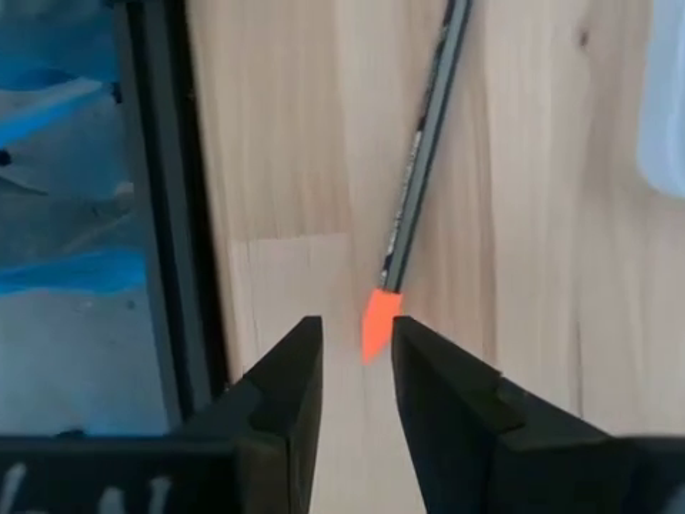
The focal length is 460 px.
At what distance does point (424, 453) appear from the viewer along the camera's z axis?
0.090m

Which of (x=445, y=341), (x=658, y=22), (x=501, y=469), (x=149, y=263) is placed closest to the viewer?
(x=501, y=469)

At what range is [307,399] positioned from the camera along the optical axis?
70 mm

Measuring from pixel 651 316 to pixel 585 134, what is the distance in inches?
2.47

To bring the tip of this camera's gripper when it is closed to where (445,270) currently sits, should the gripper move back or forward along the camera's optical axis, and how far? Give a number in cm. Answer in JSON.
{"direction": "forward", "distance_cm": 5.0}

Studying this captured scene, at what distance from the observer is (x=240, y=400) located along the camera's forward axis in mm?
64

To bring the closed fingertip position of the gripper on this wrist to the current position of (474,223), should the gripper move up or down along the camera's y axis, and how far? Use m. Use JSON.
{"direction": "up", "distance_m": 0.030}

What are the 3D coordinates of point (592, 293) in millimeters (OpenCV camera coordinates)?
(82, 12, 155)

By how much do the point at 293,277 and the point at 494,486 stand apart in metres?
0.113

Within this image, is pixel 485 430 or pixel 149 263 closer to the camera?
pixel 485 430

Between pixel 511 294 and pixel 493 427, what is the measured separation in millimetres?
103

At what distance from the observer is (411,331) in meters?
0.097

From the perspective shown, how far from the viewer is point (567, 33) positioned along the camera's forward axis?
0.144 metres

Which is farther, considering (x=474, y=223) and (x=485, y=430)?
(x=474, y=223)

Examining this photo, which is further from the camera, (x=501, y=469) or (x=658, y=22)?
(x=658, y=22)

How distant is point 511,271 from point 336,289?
60mm

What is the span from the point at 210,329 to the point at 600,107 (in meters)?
0.151

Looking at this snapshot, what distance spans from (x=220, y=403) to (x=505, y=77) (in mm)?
134

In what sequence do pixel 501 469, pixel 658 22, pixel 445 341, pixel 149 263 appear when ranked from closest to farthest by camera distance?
pixel 501 469 < pixel 445 341 < pixel 658 22 < pixel 149 263

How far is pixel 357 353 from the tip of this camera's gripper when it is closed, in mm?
61

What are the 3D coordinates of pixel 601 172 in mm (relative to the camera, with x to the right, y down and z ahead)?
(82, -27, 149)

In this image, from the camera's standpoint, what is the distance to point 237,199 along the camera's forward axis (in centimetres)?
16.5

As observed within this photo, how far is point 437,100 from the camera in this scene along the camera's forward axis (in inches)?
5.91

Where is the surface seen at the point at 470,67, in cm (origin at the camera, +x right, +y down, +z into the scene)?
(4.1, -6.0, 14.9)

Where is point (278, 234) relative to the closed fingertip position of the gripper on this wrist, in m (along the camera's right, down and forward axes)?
(-0.029, -0.027, 0.056)

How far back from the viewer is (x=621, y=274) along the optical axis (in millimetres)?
153

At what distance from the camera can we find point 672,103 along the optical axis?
0.139 m
